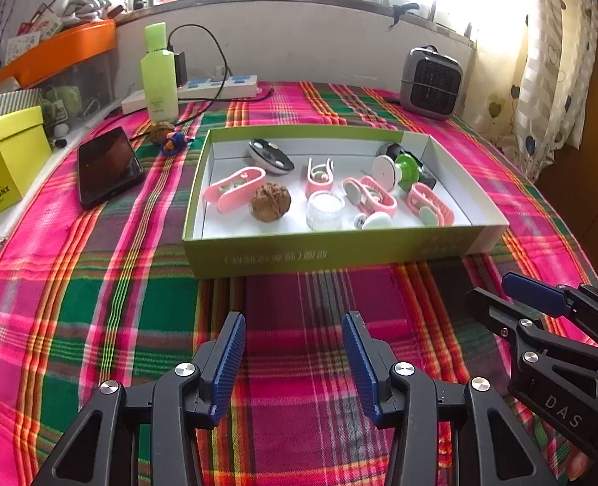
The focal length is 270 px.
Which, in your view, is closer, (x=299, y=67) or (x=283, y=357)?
(x=283, y=357)

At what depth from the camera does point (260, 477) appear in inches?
3.38

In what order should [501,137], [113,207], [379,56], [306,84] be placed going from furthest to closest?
1. [501,137]
2. [379,56]
3. [306,84]
4. [113,207]

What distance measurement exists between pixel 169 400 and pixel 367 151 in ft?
0.906

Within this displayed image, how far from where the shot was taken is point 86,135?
1.056ft

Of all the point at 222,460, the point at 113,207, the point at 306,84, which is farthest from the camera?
the point at 306,84

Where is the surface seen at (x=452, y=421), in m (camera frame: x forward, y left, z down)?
(0.061, -0.051, 0.057)

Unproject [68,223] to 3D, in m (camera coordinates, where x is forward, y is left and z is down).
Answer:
(0.180, 0.218, -0.020)

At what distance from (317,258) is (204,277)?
7.0 cm

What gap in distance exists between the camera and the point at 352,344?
9.9 cm

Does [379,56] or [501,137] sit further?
[501,137]

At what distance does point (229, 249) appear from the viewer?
0.453 feet

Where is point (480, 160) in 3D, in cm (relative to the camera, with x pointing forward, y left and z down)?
(32.8, -28.4, -13.1)

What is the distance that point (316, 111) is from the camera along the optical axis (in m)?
0.364

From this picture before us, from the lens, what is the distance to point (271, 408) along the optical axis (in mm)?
111

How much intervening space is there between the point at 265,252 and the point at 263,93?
0.386 meters

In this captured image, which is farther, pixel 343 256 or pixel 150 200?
pixel 150 200

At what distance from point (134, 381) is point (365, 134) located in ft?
0.933

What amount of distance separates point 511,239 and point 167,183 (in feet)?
1.142

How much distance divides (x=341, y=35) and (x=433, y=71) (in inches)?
10.35

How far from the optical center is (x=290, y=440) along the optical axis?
10.1 centimetres

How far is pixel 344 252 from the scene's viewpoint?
156mm

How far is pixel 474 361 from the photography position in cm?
12.9
